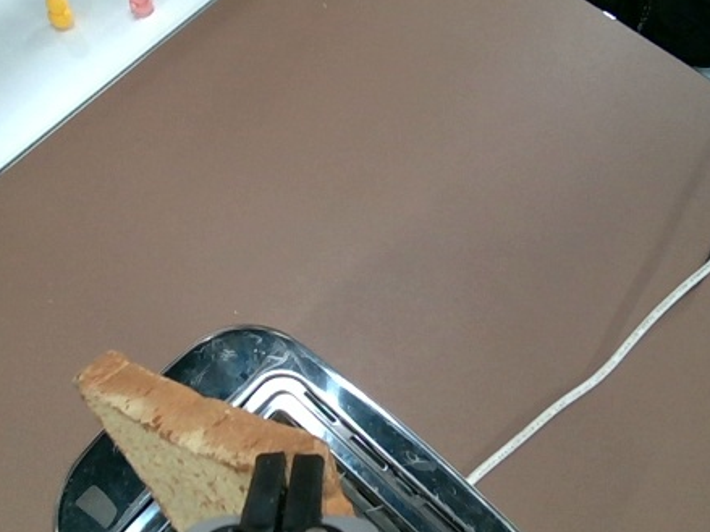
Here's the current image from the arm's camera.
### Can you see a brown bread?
Yes

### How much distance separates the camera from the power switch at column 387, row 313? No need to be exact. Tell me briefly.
I don't see a power switch.

